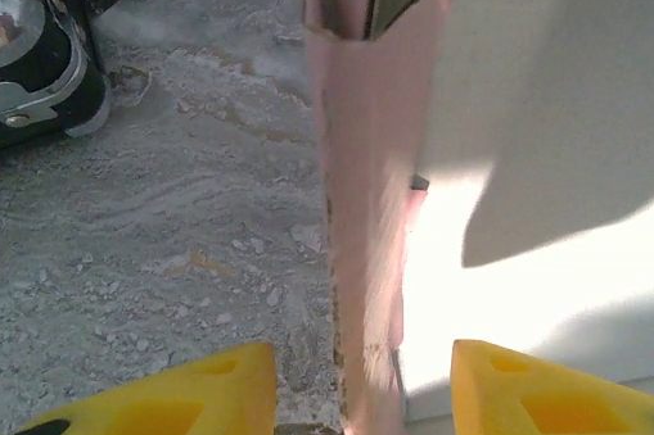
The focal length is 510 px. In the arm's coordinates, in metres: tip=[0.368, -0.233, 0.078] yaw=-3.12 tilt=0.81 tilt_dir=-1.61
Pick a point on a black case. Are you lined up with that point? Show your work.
Black case: at (21, 77)
Where the gripper would land if lowered straight down: (350, 370)
Offset right in the image ~ -0.083 m
Offset up in the image ~ 0.067 m
Image right, in the arm's axes = (cos(yaw), sin(yaw)) = (cos(-3.12), sin(-3.12)) = (-1.000, -0.022)
Image up, in the arm's axes = (-sin(yaw), cos(yaw)) = (0.022, -1.000)
Move = offset right * image right + offset up * image up = -0.083 * (-1.000, -0.022) + 0.067 * (0.022, -1.000) = (0.084, -0.065) m
Goal = tip + move = (0.368, -0.233) + (0.084, -0.065) = (0.452, -0.298) m
Length of the move = sqrt(0.084**2 + (-0.065)**2) = 0.106 m
Lined up (within 0.02 m)? 0.106 >= 0.02, so no
